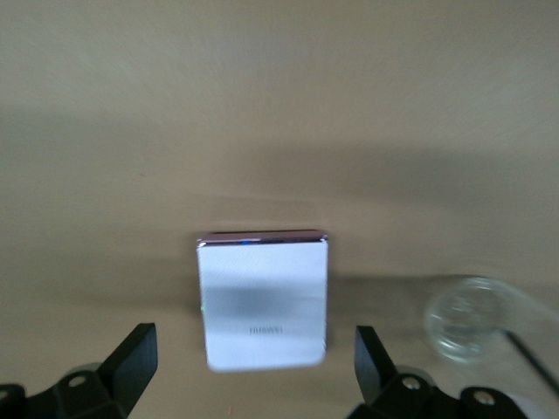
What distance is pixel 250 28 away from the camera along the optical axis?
0.595 feet

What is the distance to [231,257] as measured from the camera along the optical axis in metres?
0.202

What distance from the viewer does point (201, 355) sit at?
0.781 feet

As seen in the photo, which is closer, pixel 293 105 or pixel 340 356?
pixel 293 105

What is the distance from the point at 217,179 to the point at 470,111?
153 millimetres

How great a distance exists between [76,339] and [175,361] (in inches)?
2.75

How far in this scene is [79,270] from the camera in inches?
8.59

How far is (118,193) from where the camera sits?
0.205 m

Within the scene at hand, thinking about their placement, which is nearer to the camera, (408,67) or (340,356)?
(408,67)

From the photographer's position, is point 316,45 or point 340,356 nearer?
point 316,45

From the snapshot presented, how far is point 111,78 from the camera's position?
0.187 metres

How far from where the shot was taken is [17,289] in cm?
22.1

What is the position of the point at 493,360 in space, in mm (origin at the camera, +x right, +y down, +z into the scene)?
(152, 107, 239)

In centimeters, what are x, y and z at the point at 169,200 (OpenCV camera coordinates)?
(-6.9, -0.6, 20.7)

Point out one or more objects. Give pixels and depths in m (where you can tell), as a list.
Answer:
- clear cup [467,327]
- phone [263,301]: 0.210 m

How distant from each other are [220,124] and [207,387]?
186 mm

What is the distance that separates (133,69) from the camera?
7.33 inches

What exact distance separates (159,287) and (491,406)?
0.191 meters
